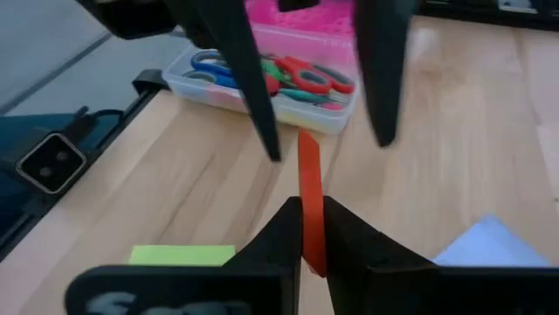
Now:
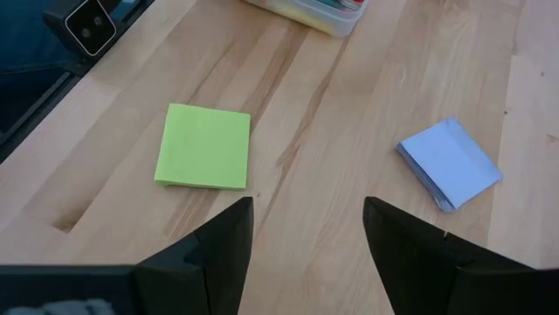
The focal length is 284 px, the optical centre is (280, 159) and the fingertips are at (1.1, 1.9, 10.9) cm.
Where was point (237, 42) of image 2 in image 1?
[218, 154]
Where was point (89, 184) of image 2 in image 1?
out of view
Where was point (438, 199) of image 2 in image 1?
out of view
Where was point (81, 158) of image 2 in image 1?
out of view
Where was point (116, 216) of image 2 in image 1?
out of view
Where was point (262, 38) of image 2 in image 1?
[247, 144]
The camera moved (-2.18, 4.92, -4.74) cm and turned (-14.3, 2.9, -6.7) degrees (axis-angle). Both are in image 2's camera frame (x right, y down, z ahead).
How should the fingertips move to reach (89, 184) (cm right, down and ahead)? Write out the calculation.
Same point in image 1: out of view, so can't triangulate
Estimated depth ≈ 24.5 cm
Right of the camera ≈ -16.7 cm
Down from the camera ≈ 2.1 cm
Offset = (right, down, depth) − fingertips = (-16.7, 2.1, 24.5) − (1.1, 1.9, 10.9) = (-17.8, 0.2, 13.6) cm
Is that point where the fingertips would close? no
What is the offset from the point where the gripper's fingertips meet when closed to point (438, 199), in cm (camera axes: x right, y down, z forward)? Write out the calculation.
Same point in image 1: out of view, so can't triangulate
Estimated depth ≈ 25.6 cm
Right of the camera ≈ 14.4 cm
Down from the camera ≈ 3.6 cm
Offset = (right, down, depth) − fingertips = (14.4, 3.6, 25.6) − (1.1, 1.9, 10.9) = (13.3, 1.7, 14.7) cm
Is that point where the fingertips would close? no
